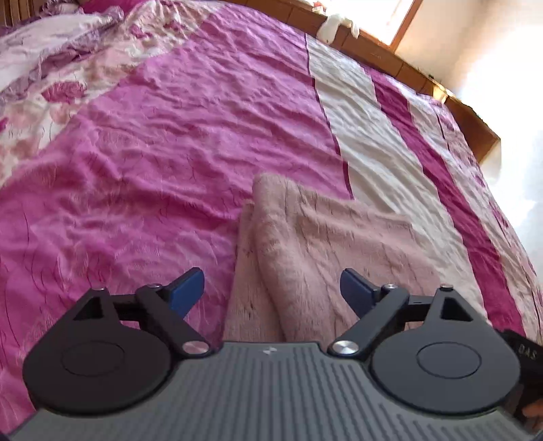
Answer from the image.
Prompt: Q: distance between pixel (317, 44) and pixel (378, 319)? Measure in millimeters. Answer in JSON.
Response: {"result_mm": 1224}

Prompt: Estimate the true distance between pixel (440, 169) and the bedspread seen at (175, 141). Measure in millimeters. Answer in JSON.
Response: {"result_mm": 728}

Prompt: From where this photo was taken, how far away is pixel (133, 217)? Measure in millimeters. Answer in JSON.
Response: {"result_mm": 208}

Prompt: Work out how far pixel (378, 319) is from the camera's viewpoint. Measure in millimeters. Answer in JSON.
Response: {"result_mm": 72}

